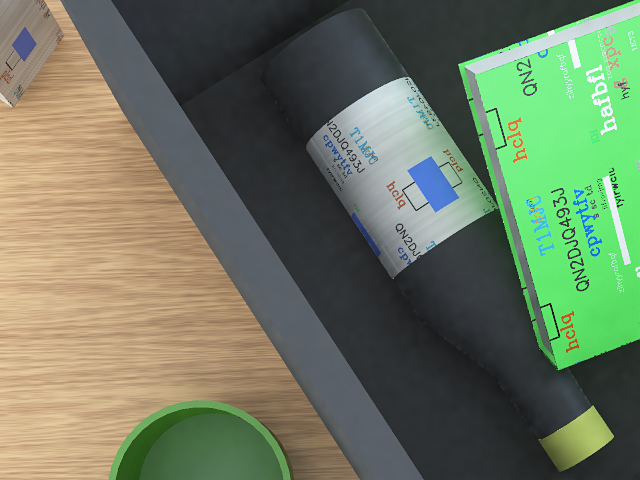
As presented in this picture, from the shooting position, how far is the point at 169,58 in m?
0.63

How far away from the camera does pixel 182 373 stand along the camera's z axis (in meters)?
0.69

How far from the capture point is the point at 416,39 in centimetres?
70.9

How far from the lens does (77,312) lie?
0.69 meters

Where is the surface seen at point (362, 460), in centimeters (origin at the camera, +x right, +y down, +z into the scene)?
(1.4, 7.2, 46.3)

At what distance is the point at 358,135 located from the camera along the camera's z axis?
0.64 metres

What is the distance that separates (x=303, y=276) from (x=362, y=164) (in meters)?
0.08

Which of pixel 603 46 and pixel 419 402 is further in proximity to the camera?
pixel 419 402

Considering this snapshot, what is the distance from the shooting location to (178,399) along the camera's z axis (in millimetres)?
686

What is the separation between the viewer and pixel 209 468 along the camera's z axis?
677 millimetres

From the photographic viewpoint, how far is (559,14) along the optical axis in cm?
71.2

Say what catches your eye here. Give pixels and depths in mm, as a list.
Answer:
- bottle [425, 217]: 635 mm

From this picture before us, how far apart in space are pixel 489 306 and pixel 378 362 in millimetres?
76

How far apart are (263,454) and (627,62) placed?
0.25m

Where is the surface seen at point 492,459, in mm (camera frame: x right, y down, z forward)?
(83, 105, 678)

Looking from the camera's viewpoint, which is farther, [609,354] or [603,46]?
[609,354]

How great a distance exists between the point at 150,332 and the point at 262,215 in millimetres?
79
